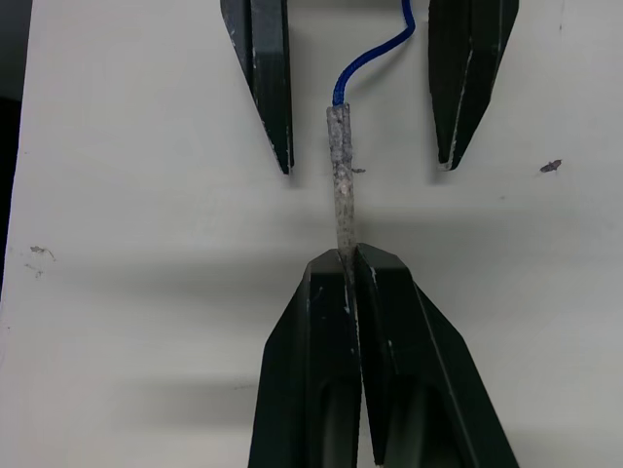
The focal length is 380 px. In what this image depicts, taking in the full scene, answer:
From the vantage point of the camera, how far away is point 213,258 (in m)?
0.115

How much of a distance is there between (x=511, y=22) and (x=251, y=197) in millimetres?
82

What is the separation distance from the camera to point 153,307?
113 mm

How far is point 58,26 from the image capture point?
0.397ft

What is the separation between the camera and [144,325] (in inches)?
4.43

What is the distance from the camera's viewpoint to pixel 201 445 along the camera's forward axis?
109 mm

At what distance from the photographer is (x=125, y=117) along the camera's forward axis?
0.119 m

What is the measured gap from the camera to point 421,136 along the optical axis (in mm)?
119

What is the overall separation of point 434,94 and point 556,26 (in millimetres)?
56

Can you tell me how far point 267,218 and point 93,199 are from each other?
5.4 cm

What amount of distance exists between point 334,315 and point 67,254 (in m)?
0.092

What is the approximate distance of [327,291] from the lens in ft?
0.230

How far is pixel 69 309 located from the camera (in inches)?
4.44

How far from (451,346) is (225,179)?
80mm

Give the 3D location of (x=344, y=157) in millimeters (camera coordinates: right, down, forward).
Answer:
(9, -20, 103)

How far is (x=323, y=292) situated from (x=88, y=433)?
0.090 metres

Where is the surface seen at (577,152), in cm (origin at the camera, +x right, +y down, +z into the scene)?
(8.7, -2.6, 12.2)

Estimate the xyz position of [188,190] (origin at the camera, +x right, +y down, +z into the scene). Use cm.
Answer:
(-3.7, -1.3, 11.7)
